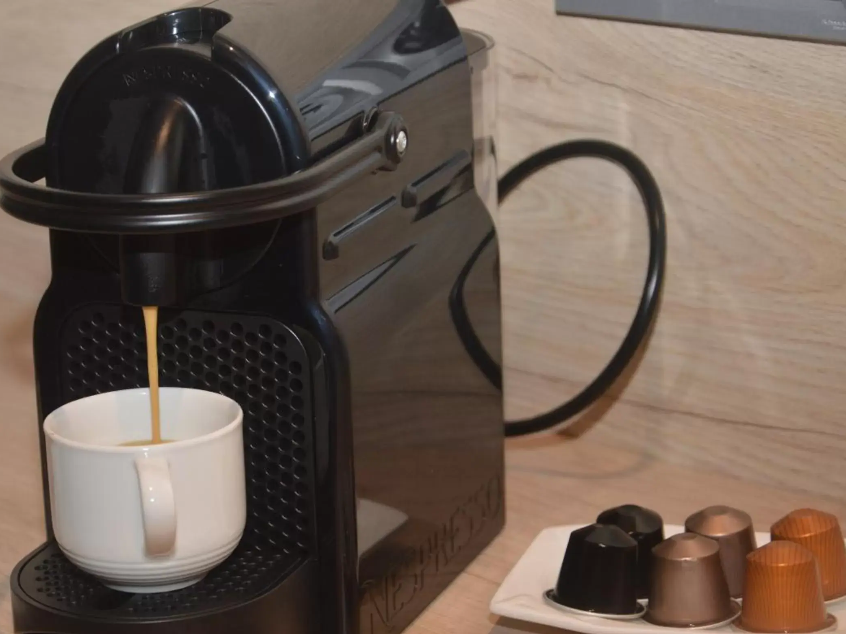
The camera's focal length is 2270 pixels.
camera range to the coffee capsule located at (689, 584)	0.836 m
the coffee capsule located at (689, 584) width estimate	0.035 m
estimated depth of the black coffee capsule located at (640, 534)	0.865 m
